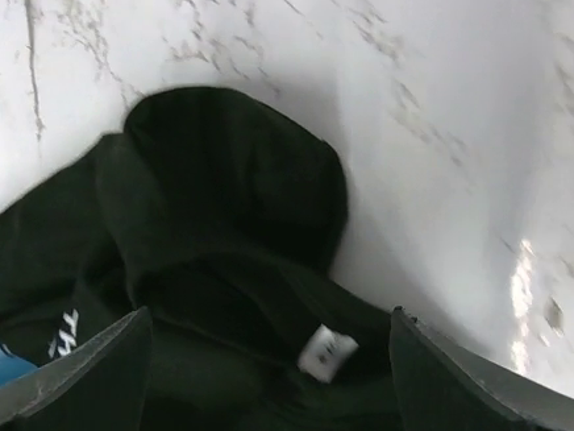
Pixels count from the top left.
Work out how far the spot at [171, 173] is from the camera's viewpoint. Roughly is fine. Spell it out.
Eighteen centimetres

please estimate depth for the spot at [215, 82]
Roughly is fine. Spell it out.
Twenty-two centimetres

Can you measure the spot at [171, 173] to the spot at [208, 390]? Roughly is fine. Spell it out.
Ten centimetres

